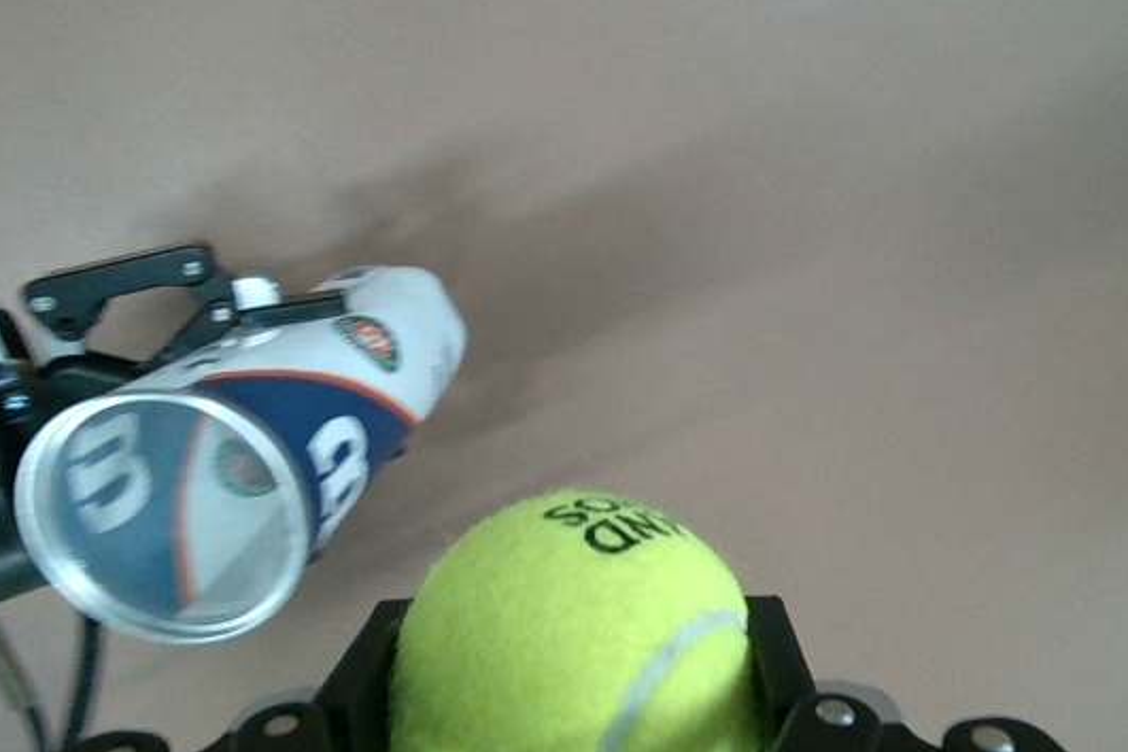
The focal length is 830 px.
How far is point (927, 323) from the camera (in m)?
0.442
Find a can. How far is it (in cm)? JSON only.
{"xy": [177, 498], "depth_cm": 24.4}
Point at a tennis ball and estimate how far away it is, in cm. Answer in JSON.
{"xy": [574, 699], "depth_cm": 12.3}
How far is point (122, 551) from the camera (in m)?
0.232
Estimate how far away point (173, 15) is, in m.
0.401
